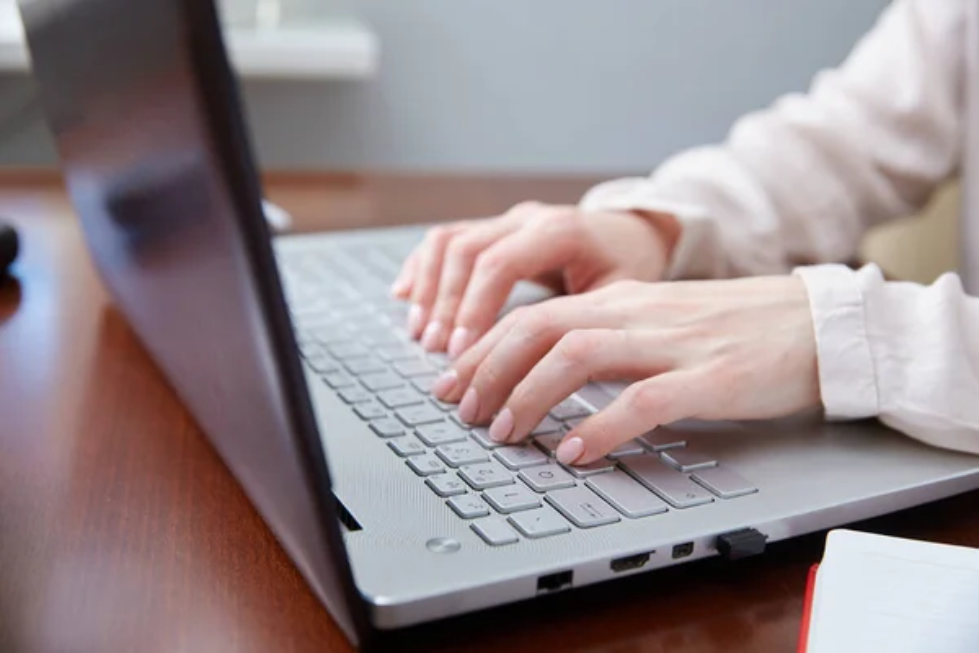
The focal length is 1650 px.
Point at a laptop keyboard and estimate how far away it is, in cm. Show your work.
Location: (459, 449)
Endpoints: (286, 296), (733, 498)
Size in pixels = sqrt((733 - 286)^2 + (498 - 296)^2) = 491 px
Physical size: about 18.1 cm
Depth = focal length * physical size / size in pixels = 1650 * 18.1 / 491 = 60.8 cm
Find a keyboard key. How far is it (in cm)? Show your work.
Location: (666, 480)
Endpoints: (622, 459), (710, 501)
Size in pixels = sqrt((710 - 622)^2 + (501 - 459)^2) = 98 px
Physical size: about 3.4 cm
Depth = focal length * physical size / size in pixels = 1650 * 3.4 / 98 = 57.2 cm
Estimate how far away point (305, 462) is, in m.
0.469
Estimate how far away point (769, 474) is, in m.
0.597
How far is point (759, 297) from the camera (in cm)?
68.2
